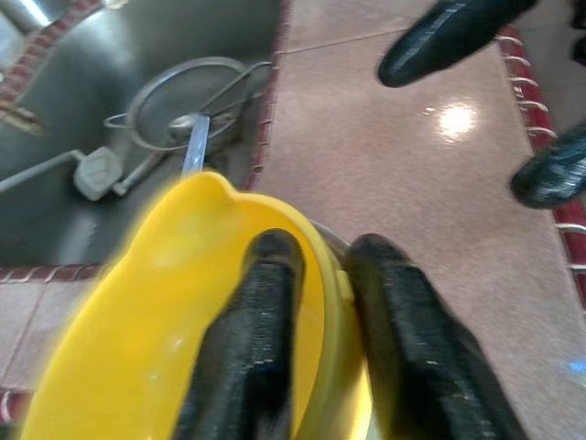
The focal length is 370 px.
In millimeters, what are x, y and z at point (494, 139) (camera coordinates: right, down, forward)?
(107, -42, 198)

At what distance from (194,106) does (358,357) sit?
50.2 cm

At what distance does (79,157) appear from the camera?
1.559 feet

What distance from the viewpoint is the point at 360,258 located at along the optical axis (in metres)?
0.089

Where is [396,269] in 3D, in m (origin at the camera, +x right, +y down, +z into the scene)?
(0.021, 0.011, 0.077)

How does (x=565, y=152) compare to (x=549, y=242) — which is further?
(x=549, y=242)

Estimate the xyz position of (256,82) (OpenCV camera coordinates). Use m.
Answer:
(-0.049, -0.168, 0.459)

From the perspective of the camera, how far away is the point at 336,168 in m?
0.218

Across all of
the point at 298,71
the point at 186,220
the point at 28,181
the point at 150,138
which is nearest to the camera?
the point at 186,220

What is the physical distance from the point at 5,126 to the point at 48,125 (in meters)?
0.050

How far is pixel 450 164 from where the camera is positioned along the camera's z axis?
0.648 feet

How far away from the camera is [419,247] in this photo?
0.586ft

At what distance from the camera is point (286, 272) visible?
0.252 feet

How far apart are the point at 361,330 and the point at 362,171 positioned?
0.460 feet

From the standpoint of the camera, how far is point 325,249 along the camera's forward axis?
9.6 centimetres

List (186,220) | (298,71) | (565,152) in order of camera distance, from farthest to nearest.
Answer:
(298,71), (186,220), (565,152)

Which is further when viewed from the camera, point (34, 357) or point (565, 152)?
point (34, 357)

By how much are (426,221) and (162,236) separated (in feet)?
0.413

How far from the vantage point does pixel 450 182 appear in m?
0.192

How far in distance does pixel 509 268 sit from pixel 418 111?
108mm

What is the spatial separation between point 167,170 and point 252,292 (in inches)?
18.61

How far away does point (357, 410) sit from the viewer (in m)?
0.080

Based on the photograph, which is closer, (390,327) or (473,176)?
(390,327)
